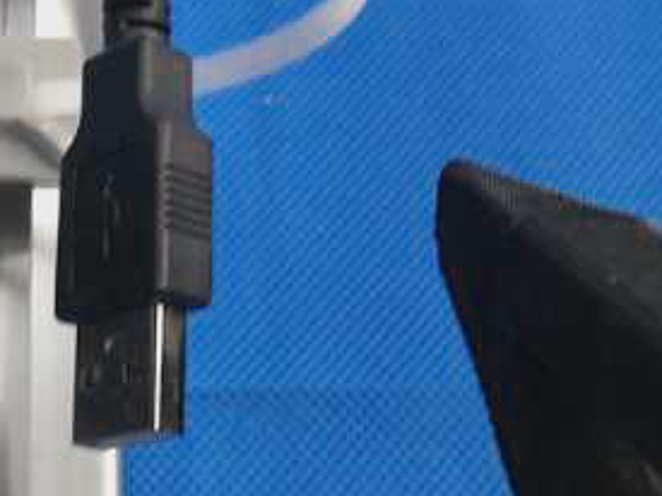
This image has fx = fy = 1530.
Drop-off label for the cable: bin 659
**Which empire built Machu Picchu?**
The Inca Empire

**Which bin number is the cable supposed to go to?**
Bin 659

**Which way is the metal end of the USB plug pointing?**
Downward

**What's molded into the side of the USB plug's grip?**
Raised parallel ridges

**What's the camera's distance to the black-and-metal plug at x=131, y=213? Use centimeters.**
About 14.6 cm.

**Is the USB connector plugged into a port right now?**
No, it's free

